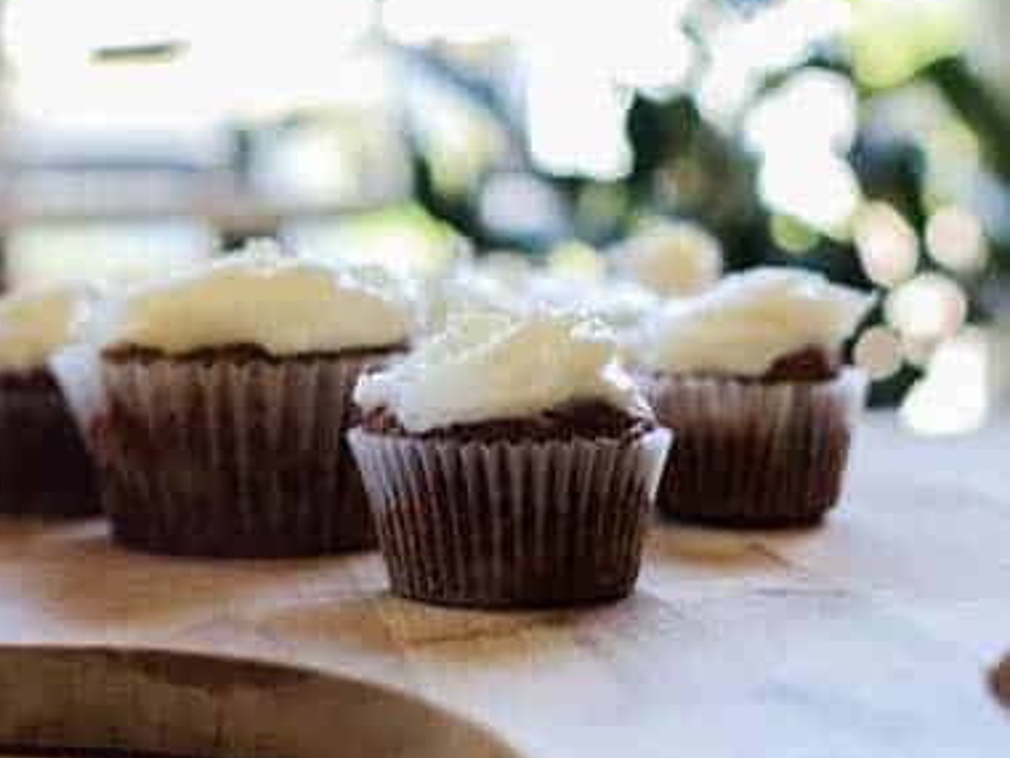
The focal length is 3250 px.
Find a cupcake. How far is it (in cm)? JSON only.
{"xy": [235, 402], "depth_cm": 65.2}
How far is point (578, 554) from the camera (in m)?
0.582
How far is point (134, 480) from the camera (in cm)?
66.6
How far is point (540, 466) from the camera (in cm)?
58.2
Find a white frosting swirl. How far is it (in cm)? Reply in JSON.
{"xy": [261, 307], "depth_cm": 65.7}
